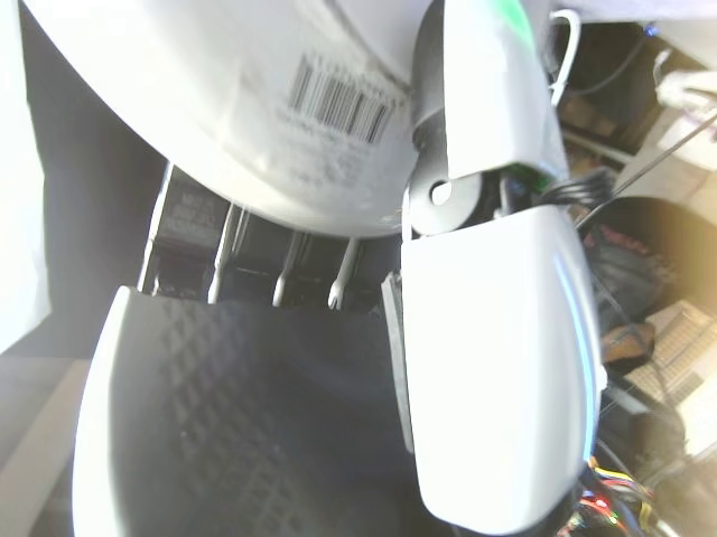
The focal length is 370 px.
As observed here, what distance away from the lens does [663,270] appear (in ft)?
3.594

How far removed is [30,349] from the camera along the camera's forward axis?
0.835m

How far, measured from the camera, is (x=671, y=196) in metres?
1.082

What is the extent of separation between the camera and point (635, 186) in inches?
44.94

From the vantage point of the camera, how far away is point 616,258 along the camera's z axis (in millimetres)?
1142

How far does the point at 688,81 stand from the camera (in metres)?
0.708

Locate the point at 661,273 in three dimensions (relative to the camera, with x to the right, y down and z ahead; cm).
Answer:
(87.3, -6.4, 109.6)

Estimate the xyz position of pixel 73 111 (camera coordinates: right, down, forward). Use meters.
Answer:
(-0.474, -0.293, 0.576)

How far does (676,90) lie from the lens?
74.3 cm

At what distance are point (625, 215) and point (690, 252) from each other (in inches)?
8.10

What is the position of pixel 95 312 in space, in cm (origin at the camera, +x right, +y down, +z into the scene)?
(-63.0, 4.1, 84.1)

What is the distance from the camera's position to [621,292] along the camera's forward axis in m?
1.128

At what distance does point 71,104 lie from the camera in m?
0.568
